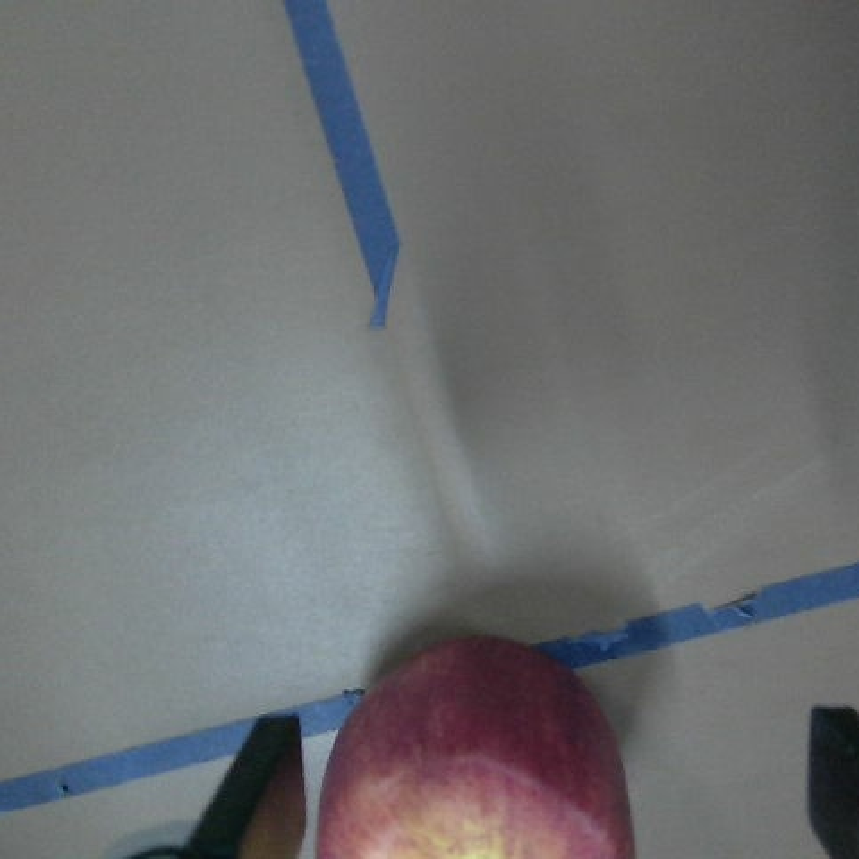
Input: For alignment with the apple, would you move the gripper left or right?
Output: left
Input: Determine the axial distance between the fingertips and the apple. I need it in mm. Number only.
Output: 14
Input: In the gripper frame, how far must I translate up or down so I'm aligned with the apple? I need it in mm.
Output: 12 down
